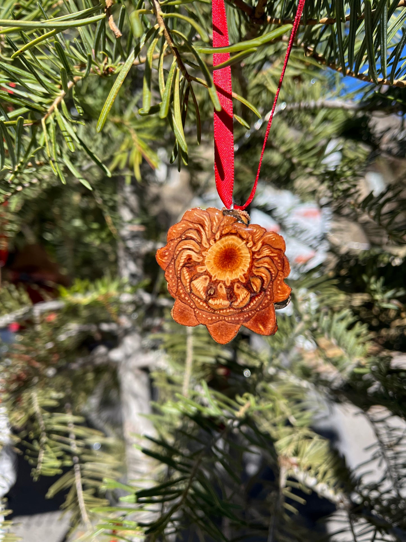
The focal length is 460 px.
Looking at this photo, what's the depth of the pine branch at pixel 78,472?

11.2 in

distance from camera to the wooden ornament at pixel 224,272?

7.2 in

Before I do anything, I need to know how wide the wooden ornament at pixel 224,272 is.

2.1 in

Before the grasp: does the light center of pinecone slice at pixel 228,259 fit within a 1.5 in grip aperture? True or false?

true

